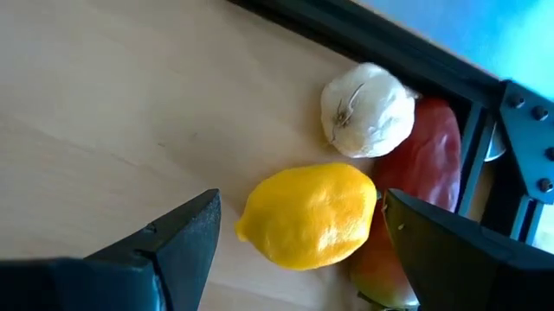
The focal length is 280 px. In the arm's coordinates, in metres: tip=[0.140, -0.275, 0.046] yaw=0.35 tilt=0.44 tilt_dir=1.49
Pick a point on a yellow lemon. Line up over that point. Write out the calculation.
Yellow lemon: at (305, 221)
Going straight down, the gripper lands at: (294, 198)
Offset right in the picture ≈ 0.004 m
Offset up in the picture ≈ -0.010 m
Picture right, in the arm's axes = (cos(yaw), sin(yaw)) = (cos(0.35), sin(0.35)) = (0.939, 0.343)
Picture up, in the arm's axes = (-sin(yaw), cos(yaw)) = (-0.343, 0.939)
Move = offset right × picture right + offset up × picture up = 0.004 × (0.939, 0.343) + (-0.010) × (-0.343, 0.939) = (0.007, -0.008) m
New position = tip + move = (0.140, -0.275) + (0.007, -0.008) = (0.147, -0.283) m
Length of the move = √(0.007² + (-0.008)²) = 0.011 m
Lined up to begin with (within 0.02 m)? 0.011 < 0.02, so yes
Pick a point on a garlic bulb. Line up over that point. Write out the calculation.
Garlic bulb: at (368, 104)
Going straight down, the gripper lands at: (294, 198)
Offset right in the picture ≈ 0.035 m
Offset up in the picture ≈ 0.043 m
Picture right, in the arm's axes = (cos(yaw), sin(yaw)) = (cos(0.35), sin(0.35)) = (0.939, 0.343)
Picture up, in the arm's axes = (-sin(yaw), cos(yaw)) = (-0.343, 0.939)
Move = offset right × picture right + offset up × picture up = 0.035 × (0.939, 0.343) + 0.043 × (-0.343, 0.939) = (0.018, 0.052) m
New position = tip + move = (0.140, -0.275) + (0.018, 0.052) = (0.158, -0.223) m
Length of the move = √(0.018² + 0.052²) = 0.055 m
Lined up to begin with (within 0.02 m)? 0.055 ≥ 0.02, so no
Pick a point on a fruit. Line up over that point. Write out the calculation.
Fruit: at (418, 169)
Going straight down, the gripper lands at: (294, 198)
Offset right in the picture ≈ 0.070 m
Offset up in the picture ≈ 0.012 m
Picture right, in the arm's axes = (cos(yaw), sin(yaw)) = (cos(0.35), sin(0.35)) = (0.939, 0.343)
Picture up, in the arm's axes = (-sin(yaw), cos(yaw)) = (-0.343, 0.939)
Move = offset right × picture right + offset up × picture up = 0.070 × (0.939, 0.343) + 0.012 × (-0.343, 0.939) = (0.062, 0.035) m
New position = tip + move = (0.140, -0.275) + (0.062, 0.035) = (0.202, -0.240) m
Length of the move = √(0.062² + 0.035²) = 0.071 m
Lined up to begin with (within 0.02 m)? 0.071 ≥ 0.02, so no
